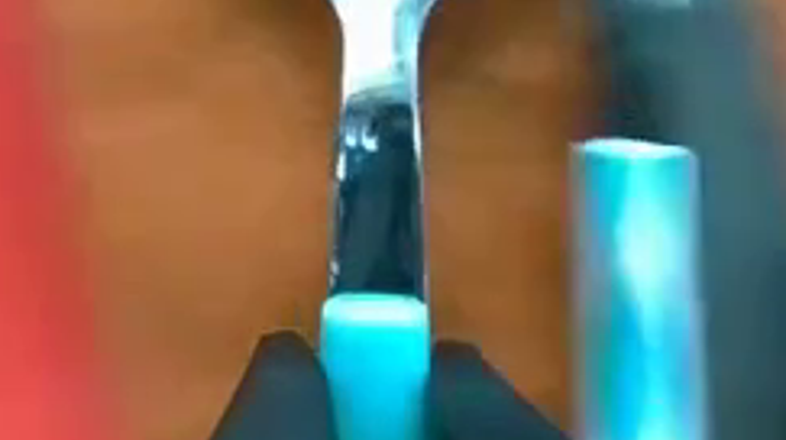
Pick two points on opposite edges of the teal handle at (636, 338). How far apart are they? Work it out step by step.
Actual size ≈ 1.2 cm
Endpoints: (577, 340), (703, 336)
Size in the image = sqrt((703 - 577)^2 + (340 - 336)^2) = 126 px
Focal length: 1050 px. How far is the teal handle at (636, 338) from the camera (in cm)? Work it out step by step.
Depth = focal length * actual size / size in the image = 1050 * 1.2 / 126 = 10.0 cm
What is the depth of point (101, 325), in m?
0.118
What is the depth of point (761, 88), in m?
0.100
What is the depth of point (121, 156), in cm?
11.3
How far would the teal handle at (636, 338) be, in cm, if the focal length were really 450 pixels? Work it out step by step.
Depth = focal length * actual size / size in the image = 450 * 1.2 / 126 = 4.3 cm
